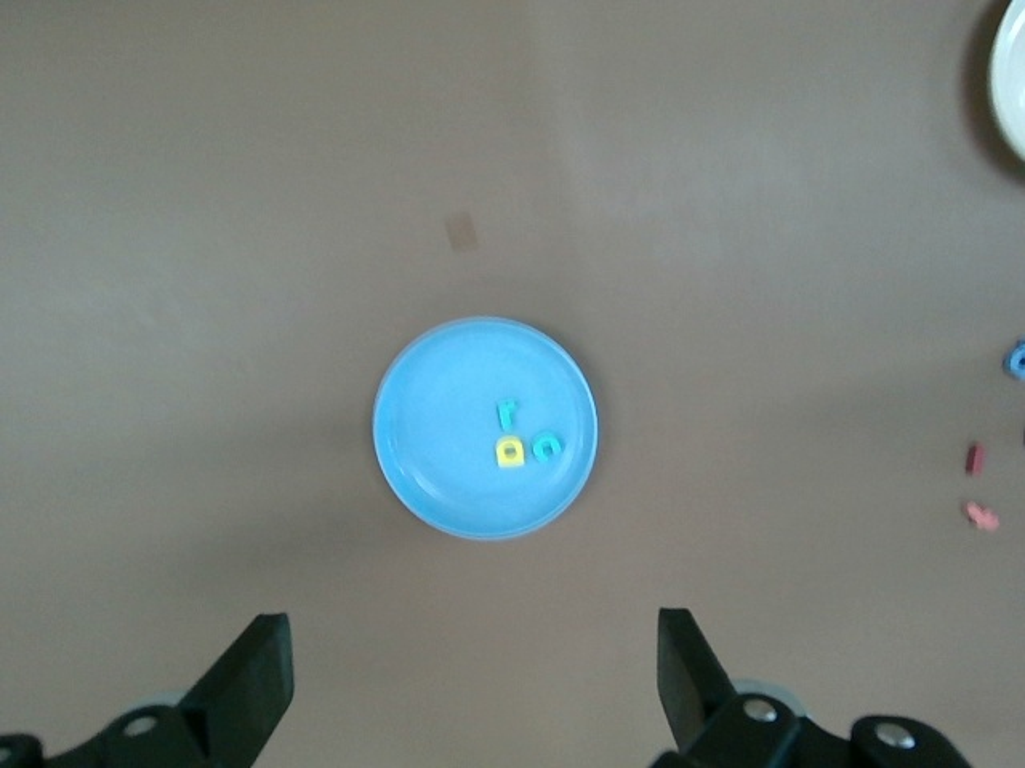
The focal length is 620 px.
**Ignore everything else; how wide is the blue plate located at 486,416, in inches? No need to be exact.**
~8 inches

